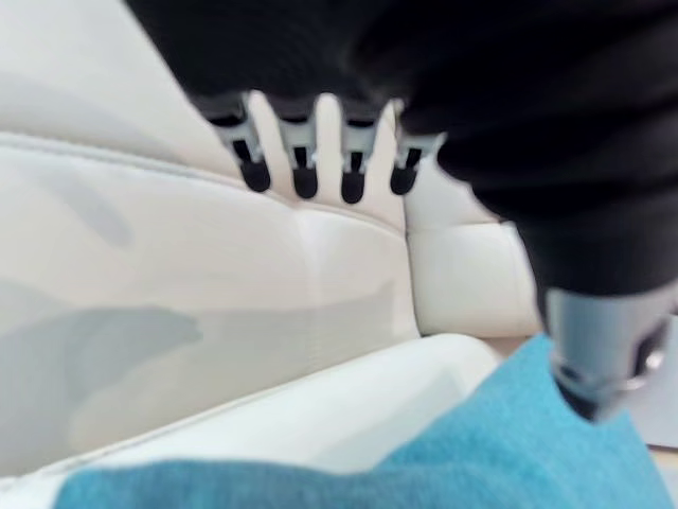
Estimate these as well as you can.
Q1. For the spot at (137, 256) and the spot at (286, 270), whose distance to the camera is larger? Answer in JSON.
A1. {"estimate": "spot at (286, 270)"}

Q2. Which lies at a shorter distance from the camera: the spot at (52, 443) or the spot at (469, 135)? Answer in JSON.
A2. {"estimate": "spot at (469, 135)"}

Q3. Compute the depth of the spot at (195, 317) in camera coordinates. Give it in cm. Answer in JSON.
A3. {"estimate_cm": 21.6}

Q4. Depth estimate for the spot at (337, 54), please. Give it in cm. Answer in JSON.
A4. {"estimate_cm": 6.2}

Q5. Looking at this photo, what's the depth of the spot at (438, 246)? Give it in cm. Answer in JSON.
A5. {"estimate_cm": 52.9}

Q6. what's the real distance the spot at (137, 256) to the spot at (52, 443)
Give it in cm. Answer in JSON.
A6. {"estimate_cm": 10.3}

Q7. Find the distance between the spot at (337, 54) and the spot at (469, 135). Give it in cm. Answer in JSON.
A7. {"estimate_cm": 3.0}

